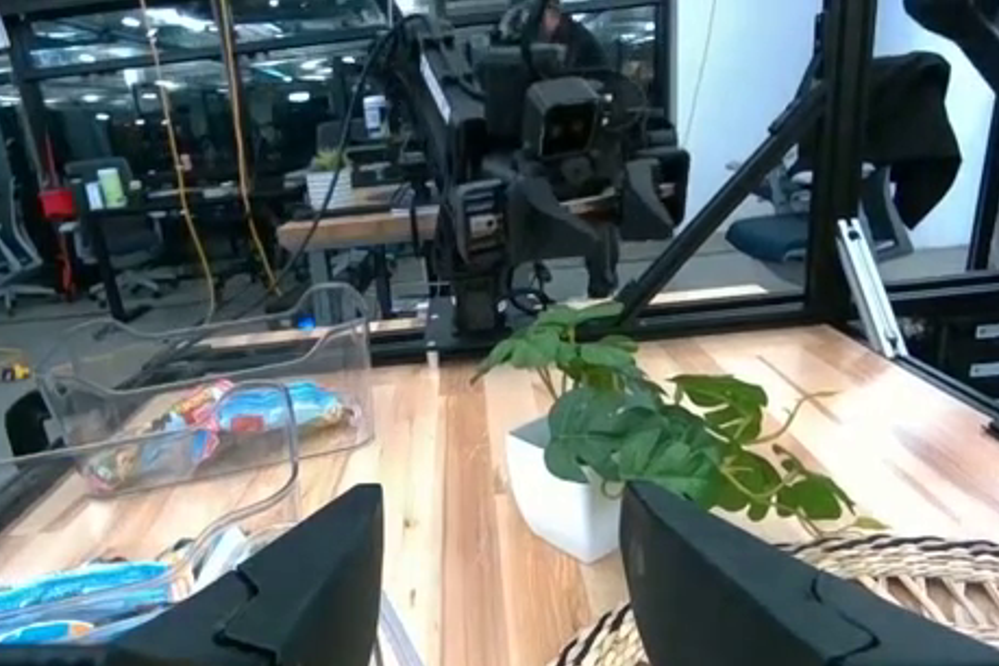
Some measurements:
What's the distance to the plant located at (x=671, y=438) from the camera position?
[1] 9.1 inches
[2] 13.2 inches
2

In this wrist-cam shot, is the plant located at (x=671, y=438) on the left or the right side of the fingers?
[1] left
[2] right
2

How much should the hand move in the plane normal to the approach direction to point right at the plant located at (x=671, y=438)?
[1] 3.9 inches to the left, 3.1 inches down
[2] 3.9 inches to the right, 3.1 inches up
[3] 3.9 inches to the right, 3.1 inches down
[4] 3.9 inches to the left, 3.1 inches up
3

